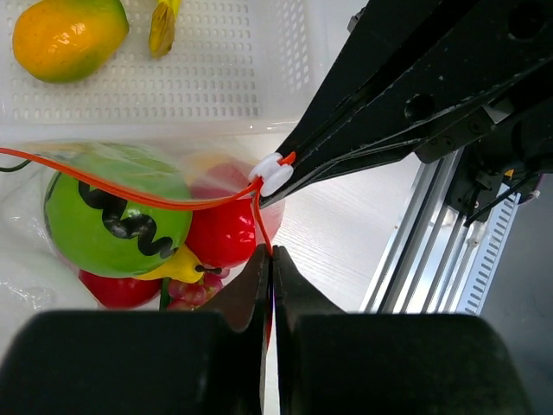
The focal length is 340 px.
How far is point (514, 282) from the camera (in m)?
0.49
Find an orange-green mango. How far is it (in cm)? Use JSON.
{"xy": [69, 39], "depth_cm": 29.8}
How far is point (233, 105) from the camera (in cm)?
39.5
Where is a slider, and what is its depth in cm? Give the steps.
Position in the image: (275, 173)
Opposite edges: (260, 161), (280, 186)
Apparent size = sqrt((280 - 260)^2 + (186 - 161)^2) = 32 px
Actual size ≈ 1.3 cm
Depth = focal length * actual size / apparent size = 340 * 1.3 / 32 = 13.8 cm
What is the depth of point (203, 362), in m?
0.03
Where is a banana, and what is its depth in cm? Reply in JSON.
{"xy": [162, 22], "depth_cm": 32.3}
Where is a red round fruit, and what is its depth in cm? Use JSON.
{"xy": [225, 233], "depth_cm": 23.9}
